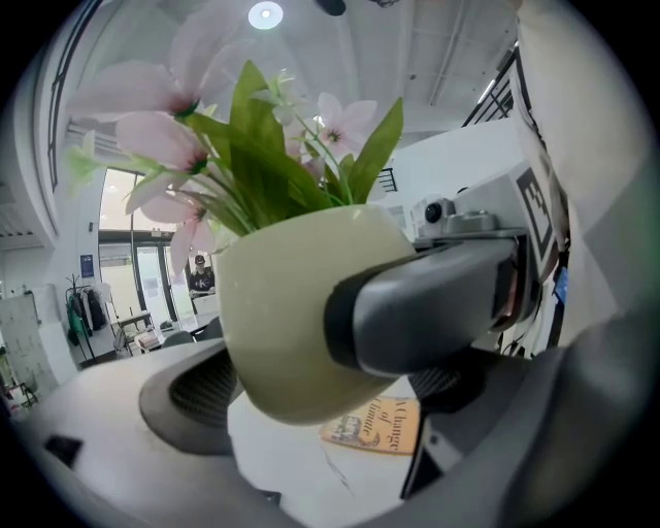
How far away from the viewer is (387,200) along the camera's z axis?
449.8cm

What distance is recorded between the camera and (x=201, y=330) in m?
1.306

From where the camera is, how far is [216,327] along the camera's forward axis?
1.430 m

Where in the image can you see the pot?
(279,310)

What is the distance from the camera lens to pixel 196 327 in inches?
50.00
